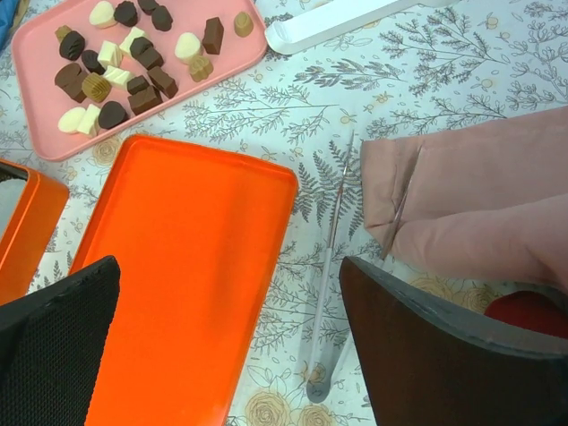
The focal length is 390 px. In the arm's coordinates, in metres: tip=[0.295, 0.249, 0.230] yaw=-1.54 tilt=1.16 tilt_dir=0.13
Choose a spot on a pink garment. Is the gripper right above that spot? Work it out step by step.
Pink garment: pixel (515, 191)
Where the gripper would land: (292, 303)
Error right in the image: about 0.197 m
Error up in the image: about 0.088 m
Image right, in the arm's axes = (cos(yaw), sin(yaw)) = (cos(-1.54), sin(-1.54)) = (0.031, -1.000)
Image up, in the arm's axes = (-sin(yaw), cos(yaw)) = (1.000, 0.031)
Move = error right * image right + error up * image up = 0.197 * (0.031, -1.000) + 0.088 * (1.000, 0.031) = (0.094, -0.194) m
Goal = tip + move = (0.295, 0.249) + (0.094, -0.194) = (0.389, 0.055) m
Distance to move = sqrt(0.094^2 + (-0.194)^2) = 0.216 m
Lined up (within 0.02 m)? 0.216 >= 0.02, so no
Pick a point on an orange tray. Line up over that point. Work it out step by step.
Orange tray: pixel (191, 215)
Where the gripper would land: (292, 303)
Error right in the image: about -0.100 m
Error up in the image: about 0.092 m
Image right, in the arm's axes = (cos(yaw), sin(yaw)) = (cos(-1.54), sin(-1.54)) = (0.031, -1.000)
Image up, in the arm's axes = (-sin(yaw), cos(yaw)) = (1.000, 0.031)
Move = error right * image right + error up * image up = -0.100 * (0.031, -1.000) + 0.092 * (1.000, 0.031) = (0.089, 0.103) m
Goal = tip + move = (0.295, 0.249) + (0.089, 0.103) = (0.384, 0.352) m
Distance to move = sqrt(0.089^2 + 0.103^2) = 0.136 m
Already lined up (within 0.02 m)? 0.136 >= 0.02, so no
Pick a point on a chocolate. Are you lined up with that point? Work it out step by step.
Chocolate: pixel (214, 29)
Where the gripper would land: (292, 303)
Error right in the image: about -0.069 m
Error up in the image: about 0.301 m
Image right, in the arm's axes = (cos(yaw), sin(yaw)) = (cos(-1.54), sin(-1.54)) = (0.031, -1.000)
Image up, in the arm's axes = (-sin(yaw), cos(yaw)) = (1.000, 0.031)
Move = error right * image right + error up * image up = -0.069 * (0.031, -1.000) + 0.301 * (1.000, 0.031) = (0.299, 0.078) m
Goal = tip + move = (0.295, 0.249) + (0.299, 0.078) = (0.594, 0.327) m
Distance to move = sqrt(0.299^2 + 0.078^2) = 0.309 m
Lined up (within 0.02 m)? 0.309 >= 0.02, so no
